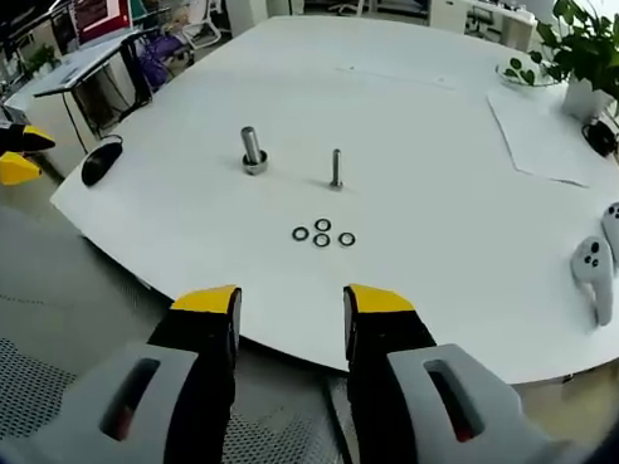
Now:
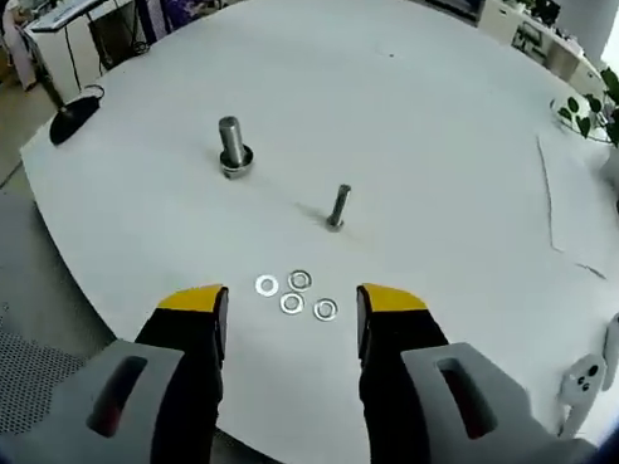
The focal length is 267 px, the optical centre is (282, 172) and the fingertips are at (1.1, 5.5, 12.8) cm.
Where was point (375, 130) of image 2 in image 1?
[353, 122]
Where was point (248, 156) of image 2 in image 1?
[263, 157]
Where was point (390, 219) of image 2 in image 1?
[377, 176]
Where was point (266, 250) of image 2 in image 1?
[291, 214]
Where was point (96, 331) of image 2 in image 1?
[159, 308]
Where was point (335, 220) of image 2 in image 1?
[336, 181]
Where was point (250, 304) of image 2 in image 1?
[290, 249]
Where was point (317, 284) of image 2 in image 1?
[336, 225]
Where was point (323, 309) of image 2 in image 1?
[345, 240]
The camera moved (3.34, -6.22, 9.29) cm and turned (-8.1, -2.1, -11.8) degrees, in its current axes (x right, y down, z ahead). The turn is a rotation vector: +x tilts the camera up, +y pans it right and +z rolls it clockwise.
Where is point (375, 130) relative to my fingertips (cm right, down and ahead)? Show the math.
In image 1: (353, 122)
Lens distortion: small
Without the rotation = (353, 122) rotated by (8.1, 2.1, 11.8) degrees = (379, 99)
Disparity in y = 99 - 130 = -31 px
Pixels from centre = 99 - 172 = -73 px
Depth = (focal length * move down - pixels from centre * move ahead) / disparity = (267 * (-6.22) - (-73) * 9.29) / (-31) = (-1660.74 - (-678.17)) / (-31) = -982.57 / (-31) = 31.7 cm
Right of the camera ~ 11.7 cm
Down from the camera ~ -5.3 cm
Offset = (right, down, depth) - fingertips = (11.7, -5.3, 31.7) - (1.1, 5.5, 12.8) = (10.6, -10.8, 18.9) cm
Between the fingers? no
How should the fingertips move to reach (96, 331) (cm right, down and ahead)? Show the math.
In image 1: (159, 308)
Lens distortion: too large to triangulate
Depth by eye ~ 17.5 cm
Right of the camera ~ -18.0 cm
Down from the camera ~ 15.4 cm
Offset = (right, down, depth) - fingertips = (-18.0, 15.4, 17.5) - (1.1, 5.5, 12.8) = (-19.1, 9.9, 4.7) cm
Between the fingers? no
